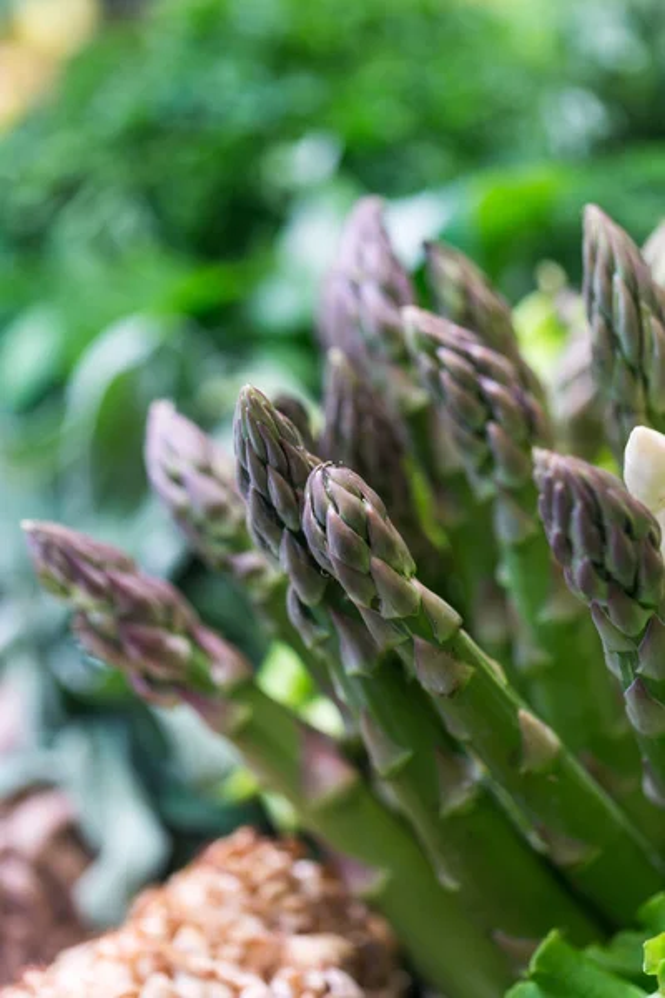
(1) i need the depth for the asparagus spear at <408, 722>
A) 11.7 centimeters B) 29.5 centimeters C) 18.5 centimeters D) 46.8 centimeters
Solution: B
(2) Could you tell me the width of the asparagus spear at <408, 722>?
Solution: 1.3 centimeters.
